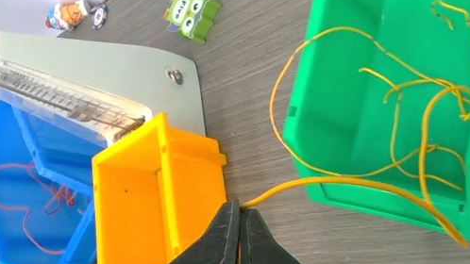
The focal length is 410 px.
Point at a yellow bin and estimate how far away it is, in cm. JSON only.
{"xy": [149, 234], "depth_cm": 43.4}
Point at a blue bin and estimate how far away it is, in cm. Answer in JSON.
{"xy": [10, 243], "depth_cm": 49.8}
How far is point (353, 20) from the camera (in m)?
0.293
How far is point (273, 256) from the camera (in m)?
0.095
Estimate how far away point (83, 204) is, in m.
0.574
